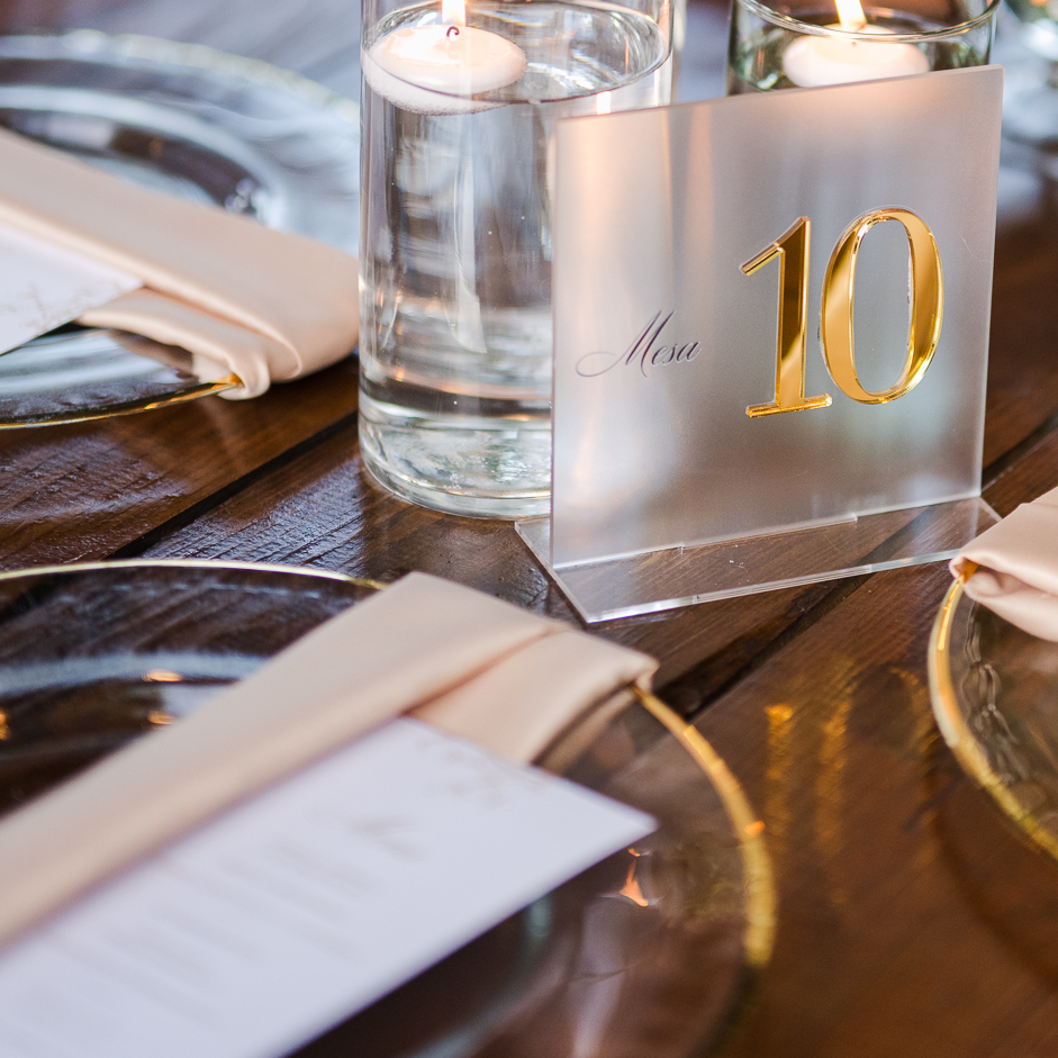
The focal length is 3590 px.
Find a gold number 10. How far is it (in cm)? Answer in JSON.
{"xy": [844, 313], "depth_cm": 101.4}
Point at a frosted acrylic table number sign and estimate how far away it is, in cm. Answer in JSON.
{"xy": [768, 337], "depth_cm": 100.8}
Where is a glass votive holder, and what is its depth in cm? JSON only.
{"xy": [855, 14], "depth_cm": 105.4}
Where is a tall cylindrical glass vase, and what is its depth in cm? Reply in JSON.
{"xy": [478, 141], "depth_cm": 98.0}
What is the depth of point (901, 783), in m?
0.937
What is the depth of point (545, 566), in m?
1.006
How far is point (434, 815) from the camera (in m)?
0.869
